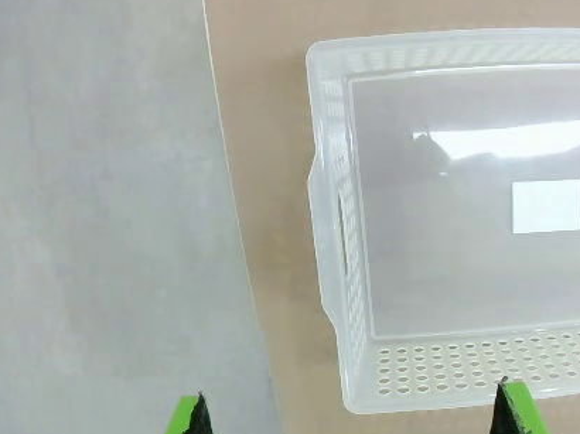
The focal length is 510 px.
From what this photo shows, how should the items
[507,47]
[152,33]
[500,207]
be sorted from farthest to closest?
[152,33], [500,207], [507,47]

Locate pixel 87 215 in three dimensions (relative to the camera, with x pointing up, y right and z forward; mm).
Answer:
(9, -544, 1304)

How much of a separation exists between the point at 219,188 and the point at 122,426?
798mm

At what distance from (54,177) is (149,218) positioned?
0.977 ft

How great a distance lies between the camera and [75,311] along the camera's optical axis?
1361 mm

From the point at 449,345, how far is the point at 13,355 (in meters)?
1.493

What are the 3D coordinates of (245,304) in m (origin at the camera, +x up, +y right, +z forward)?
(-0.225, -0.116, 1.307)

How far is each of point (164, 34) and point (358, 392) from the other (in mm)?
1120

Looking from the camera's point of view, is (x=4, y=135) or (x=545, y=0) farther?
(x=4, y=135)

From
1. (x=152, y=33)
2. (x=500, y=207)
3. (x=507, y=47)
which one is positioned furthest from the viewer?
(x=152, y=33)

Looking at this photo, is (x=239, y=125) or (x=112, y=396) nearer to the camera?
(x=239, y=125)

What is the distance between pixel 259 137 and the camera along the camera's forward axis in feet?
1.112

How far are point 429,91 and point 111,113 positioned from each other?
3.595 feet

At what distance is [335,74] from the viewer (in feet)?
0.952

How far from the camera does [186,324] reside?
52.65 inches

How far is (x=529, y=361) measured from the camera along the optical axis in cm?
30.5

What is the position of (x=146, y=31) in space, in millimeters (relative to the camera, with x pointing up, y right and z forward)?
(465, -363, 1201)

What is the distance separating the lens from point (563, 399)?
35.4 centimetres

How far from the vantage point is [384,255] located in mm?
342

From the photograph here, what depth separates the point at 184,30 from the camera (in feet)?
3.912

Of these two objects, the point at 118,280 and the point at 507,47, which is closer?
the point at 507,47

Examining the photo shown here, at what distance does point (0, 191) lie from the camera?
131.3 centimetres

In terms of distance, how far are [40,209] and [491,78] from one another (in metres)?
1.298
